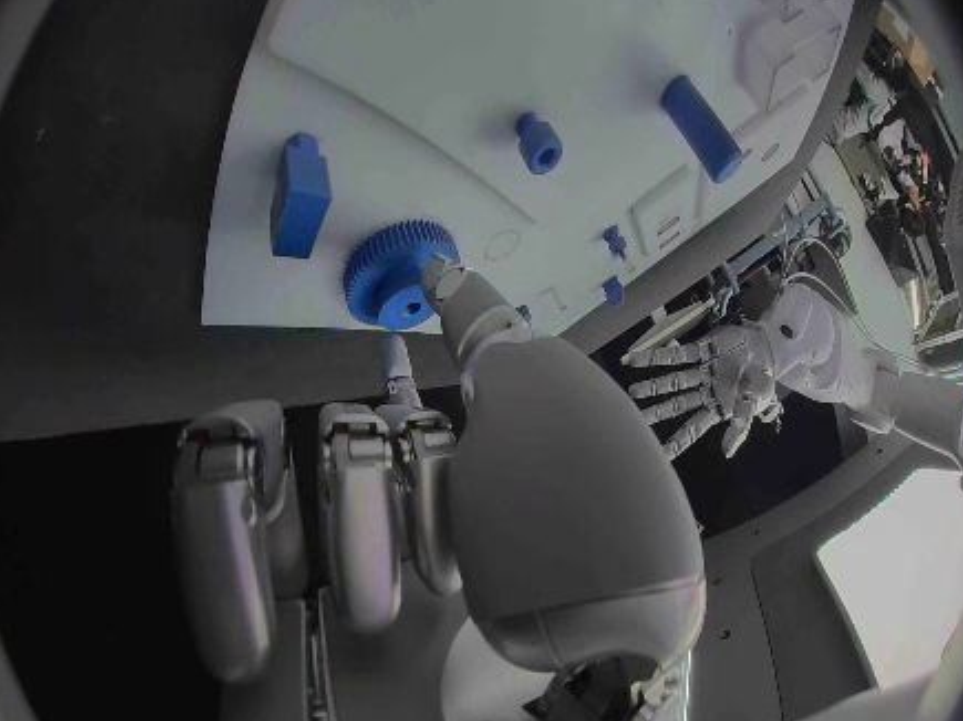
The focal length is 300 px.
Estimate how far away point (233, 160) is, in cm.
6.3
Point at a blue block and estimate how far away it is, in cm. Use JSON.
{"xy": [299, 197], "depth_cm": 6.3}
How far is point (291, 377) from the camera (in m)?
0.193
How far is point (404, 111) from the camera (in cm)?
6.7
